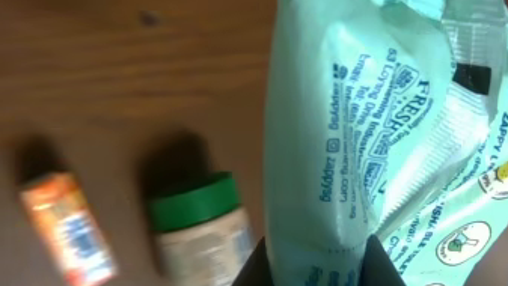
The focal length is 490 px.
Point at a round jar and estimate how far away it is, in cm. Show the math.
Position in the image: (199, 217)
Edge pixels: (159, 258), (248, 227)
Size in pixels = √((248 - 159)² + (258 - 227)²) = 94 px
Actual size ≈ 6.6 cm
Depth = focal length × actual size / size in pixels = 490 × 6.6 / 94 = 34.4 cm
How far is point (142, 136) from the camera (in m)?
0.388
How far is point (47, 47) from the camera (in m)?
0.354
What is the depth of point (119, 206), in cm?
37.1
